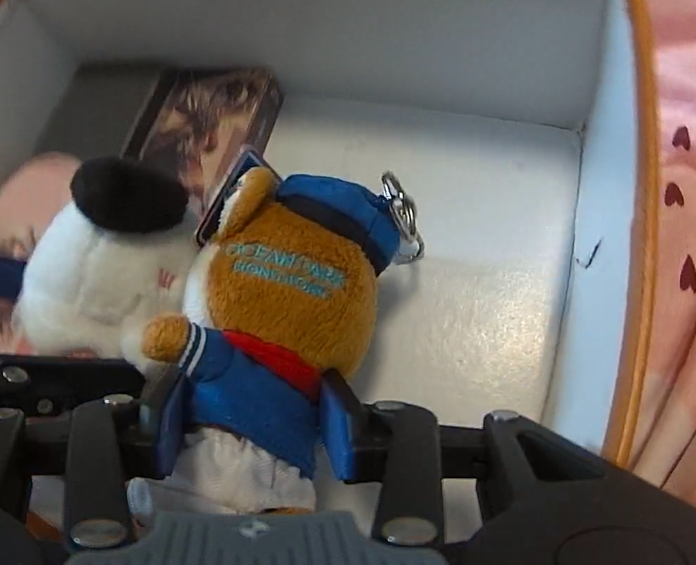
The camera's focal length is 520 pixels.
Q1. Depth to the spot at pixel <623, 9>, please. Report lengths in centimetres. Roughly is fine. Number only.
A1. 13

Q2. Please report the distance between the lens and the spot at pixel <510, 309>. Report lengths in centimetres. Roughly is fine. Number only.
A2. 21

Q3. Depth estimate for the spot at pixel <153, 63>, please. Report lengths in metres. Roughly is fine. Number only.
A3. 0.26

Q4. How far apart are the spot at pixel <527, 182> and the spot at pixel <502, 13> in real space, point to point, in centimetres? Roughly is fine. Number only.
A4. 8

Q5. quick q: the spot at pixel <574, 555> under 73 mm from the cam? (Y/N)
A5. Y

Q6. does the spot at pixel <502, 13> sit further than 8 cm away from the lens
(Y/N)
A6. Y

